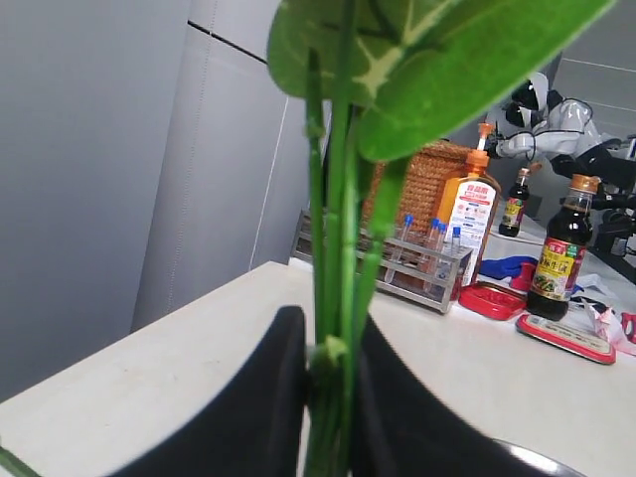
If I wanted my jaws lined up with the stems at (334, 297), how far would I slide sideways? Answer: 2 millimeters right
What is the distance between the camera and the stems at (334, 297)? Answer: 99 millimeters
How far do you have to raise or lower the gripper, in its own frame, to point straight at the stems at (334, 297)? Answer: 22 millimeters up
